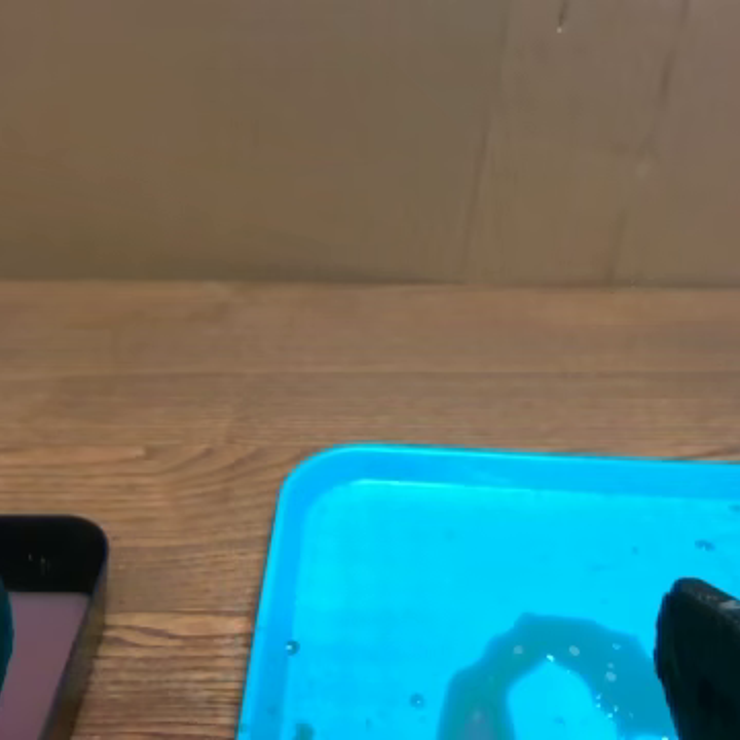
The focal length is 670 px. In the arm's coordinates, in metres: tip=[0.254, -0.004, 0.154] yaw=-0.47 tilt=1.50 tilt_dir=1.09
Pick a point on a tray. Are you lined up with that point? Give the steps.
Tray: pixel (453, 551)
Spot straight below the gripper: below the picture
Gap right in the picture ≈ 0.066 m
Gap up in the picture ≈ 0.174 m
Picture right, in the arm's axes = (cos(yaw), sin(yaw)) = (cos(-0.47), sin(-0.47)) = (0.892, -0.453)
Picture up, in the arm's axes = (-sin(yaw), cos(yaw)) = (0.453, 0.892)
Move = gap right × picture right + gap up × picture up = 0.066 × (0.892, -0.453) + 0.174 × (0.453, 0.892) = (0.138, 0.125) m
New position = tip + move = (0.254, -0.004) + (0.138, 0.125) = (0.392, 0.121) m
Length of the move = √(0.138² + 0.125²) = 0.186 m
Lined up (within 0.02 m)? 0.186 ≥ 0.02, so no
